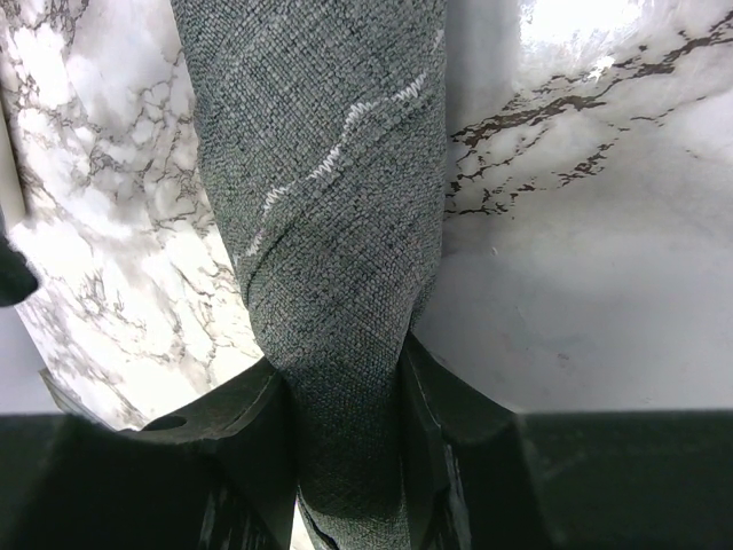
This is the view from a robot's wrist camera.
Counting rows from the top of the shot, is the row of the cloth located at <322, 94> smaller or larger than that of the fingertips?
The row number is smaller for the cloth located at <322, 94>.
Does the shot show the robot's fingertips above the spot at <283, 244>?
No.
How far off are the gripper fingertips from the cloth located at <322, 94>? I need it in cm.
From the end effector fingertips to the cloth located at <322, 94> it is 9 cm.
